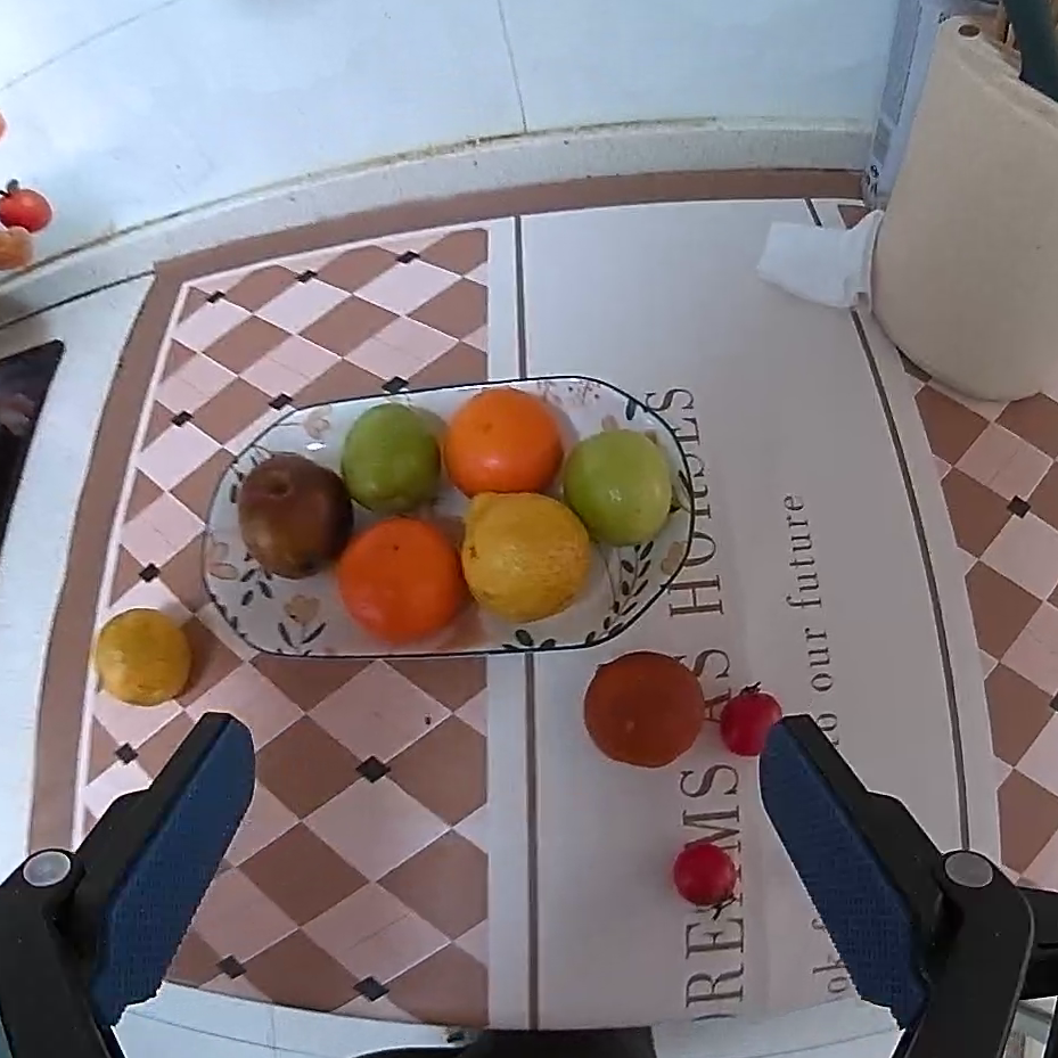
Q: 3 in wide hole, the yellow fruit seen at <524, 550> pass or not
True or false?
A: true
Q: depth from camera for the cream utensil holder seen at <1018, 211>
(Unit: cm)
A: It's roughly 25.5 cm from the lens.
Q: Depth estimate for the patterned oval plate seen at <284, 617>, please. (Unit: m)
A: About 0.380 m.
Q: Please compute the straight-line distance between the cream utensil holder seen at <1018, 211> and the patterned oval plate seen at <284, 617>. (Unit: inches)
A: They're about 17.8 in apart.
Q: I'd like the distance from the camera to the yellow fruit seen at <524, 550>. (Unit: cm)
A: Maybe 31.6 cm.
